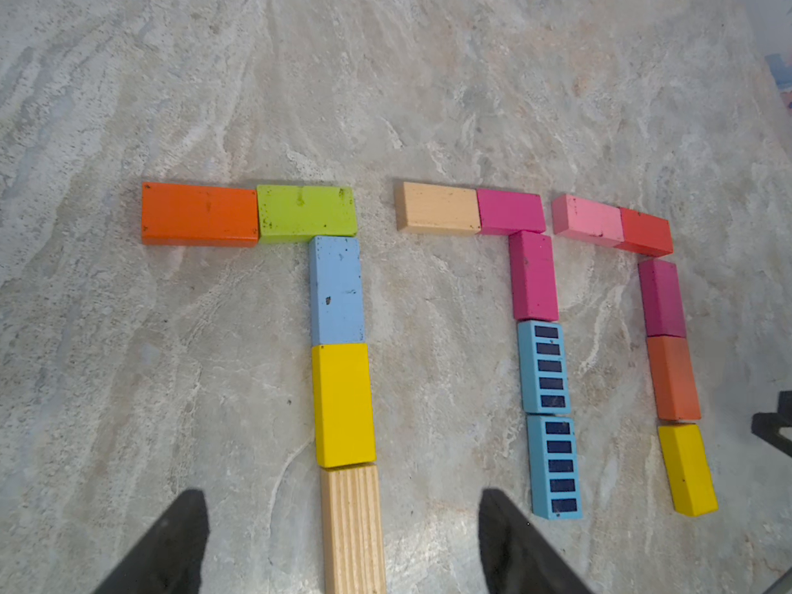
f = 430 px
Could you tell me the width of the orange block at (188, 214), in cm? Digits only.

3.1

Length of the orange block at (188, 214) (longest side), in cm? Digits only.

6.0

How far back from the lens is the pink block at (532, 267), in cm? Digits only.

31.4

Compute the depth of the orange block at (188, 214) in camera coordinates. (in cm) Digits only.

23.5

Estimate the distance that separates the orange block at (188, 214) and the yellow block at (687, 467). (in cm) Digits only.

39.4

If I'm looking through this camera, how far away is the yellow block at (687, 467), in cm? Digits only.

32.7

